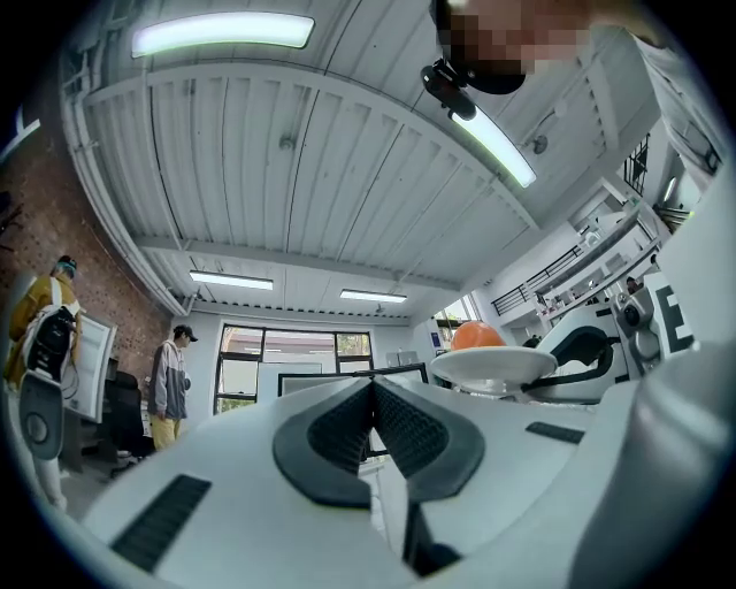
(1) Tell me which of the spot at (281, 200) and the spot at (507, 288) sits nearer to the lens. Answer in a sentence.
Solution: Between the spot at (507, 288) and the spot at (281, 200), the nearer to the camera turns out to be the spot at (281, 200).
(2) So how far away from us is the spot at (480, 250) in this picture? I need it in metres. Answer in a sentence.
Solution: In this image, the depth of the spot at (480, 250) is roughly 2.73 metres.
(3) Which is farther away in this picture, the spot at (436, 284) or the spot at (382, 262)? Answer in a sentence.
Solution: In this photo, of the spot at (436, 284) and the spot at (382, 262), the more distant one is the spot at (436, 284).
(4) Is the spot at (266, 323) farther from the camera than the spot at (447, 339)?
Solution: No.
